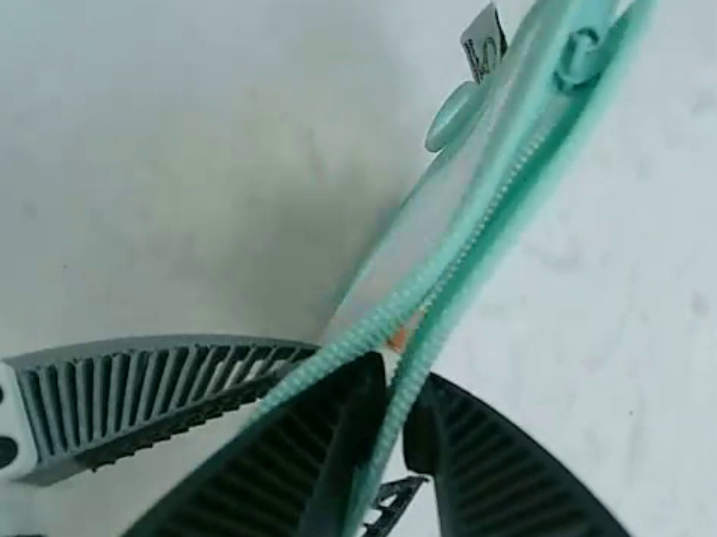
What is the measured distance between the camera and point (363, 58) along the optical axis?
0.30 m

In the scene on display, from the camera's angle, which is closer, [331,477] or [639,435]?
[331,477]

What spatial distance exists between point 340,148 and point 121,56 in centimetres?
10.1

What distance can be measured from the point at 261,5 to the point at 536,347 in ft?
0.62

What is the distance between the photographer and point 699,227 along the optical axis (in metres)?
0.29

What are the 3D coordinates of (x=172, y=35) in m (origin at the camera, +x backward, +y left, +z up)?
(-0.304, 0.079, 0.100)

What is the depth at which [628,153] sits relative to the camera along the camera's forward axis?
0.959ft

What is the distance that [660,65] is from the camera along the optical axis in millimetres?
294

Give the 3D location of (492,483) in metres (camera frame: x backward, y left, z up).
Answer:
(-0.098, -0.020, -0.032)

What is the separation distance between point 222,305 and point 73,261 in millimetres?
65

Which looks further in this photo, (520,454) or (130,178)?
(130,178)

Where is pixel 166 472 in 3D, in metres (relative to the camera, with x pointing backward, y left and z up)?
(-0.289, 0.079, -0.085)

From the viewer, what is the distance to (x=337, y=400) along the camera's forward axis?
12.1 centimetres

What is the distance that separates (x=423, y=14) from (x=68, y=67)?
154 millimetres

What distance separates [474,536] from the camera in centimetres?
8.8

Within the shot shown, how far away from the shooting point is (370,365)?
13.0cm

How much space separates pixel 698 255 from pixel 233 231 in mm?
203

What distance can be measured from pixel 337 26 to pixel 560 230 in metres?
0.13

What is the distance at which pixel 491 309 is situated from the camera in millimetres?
291

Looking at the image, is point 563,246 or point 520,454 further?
point 563,246

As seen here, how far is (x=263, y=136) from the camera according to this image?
0.30 meters
